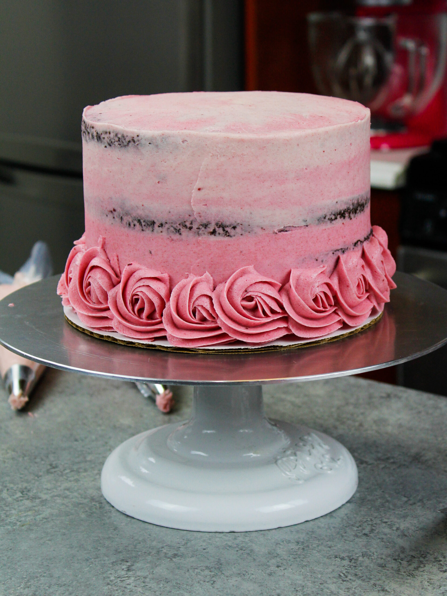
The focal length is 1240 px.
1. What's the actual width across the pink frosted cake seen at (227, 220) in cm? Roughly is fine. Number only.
18
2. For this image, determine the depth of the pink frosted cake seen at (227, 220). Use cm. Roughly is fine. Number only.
77
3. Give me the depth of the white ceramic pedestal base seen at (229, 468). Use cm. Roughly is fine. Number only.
84
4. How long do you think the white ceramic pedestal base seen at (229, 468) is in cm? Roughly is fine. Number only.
17
